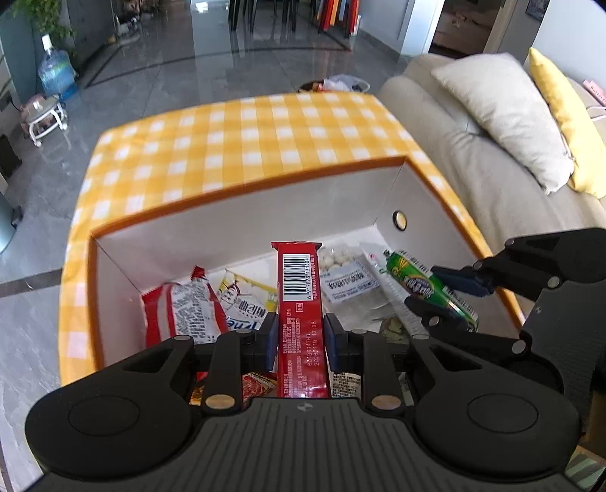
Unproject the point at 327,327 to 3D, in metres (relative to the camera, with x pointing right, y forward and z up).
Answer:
(0.011, 0.128, -0.035)

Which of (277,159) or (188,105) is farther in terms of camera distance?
(188,105)

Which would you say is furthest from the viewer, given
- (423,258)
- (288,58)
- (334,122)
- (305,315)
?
(288,58)

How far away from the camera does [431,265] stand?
0.263 meters

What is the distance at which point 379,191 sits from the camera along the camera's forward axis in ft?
0.909

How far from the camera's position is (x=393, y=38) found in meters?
1.658

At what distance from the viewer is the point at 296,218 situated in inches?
10.39

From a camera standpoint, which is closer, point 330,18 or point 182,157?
point 182,157

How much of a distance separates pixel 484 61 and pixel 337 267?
671 mm

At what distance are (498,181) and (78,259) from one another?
2.376 ft

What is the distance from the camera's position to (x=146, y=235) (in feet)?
0.652

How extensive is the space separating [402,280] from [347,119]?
37.5 centimetres

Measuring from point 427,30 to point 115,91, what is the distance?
220.2cm

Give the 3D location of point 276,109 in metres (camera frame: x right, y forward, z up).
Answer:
(-0.050, 0.451, 0.251)

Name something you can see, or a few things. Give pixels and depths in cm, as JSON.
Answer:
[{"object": "open orange box", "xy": [235, 200], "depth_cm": 21.1}, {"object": "white cushion", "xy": [504, 113], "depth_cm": 44.6}, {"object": "red-and-white packet", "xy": [181, 307], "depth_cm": 20.9}, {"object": "long red snack bar", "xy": [300, 299], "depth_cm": 14.8}, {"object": "green stick", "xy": [424, 284], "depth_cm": 17.7}, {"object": "yellow checked cloth", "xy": [235, 140], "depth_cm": 39.7}]

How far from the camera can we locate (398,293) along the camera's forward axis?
258 mm

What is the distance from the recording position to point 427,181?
9.17 inches

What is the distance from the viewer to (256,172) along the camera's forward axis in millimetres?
366
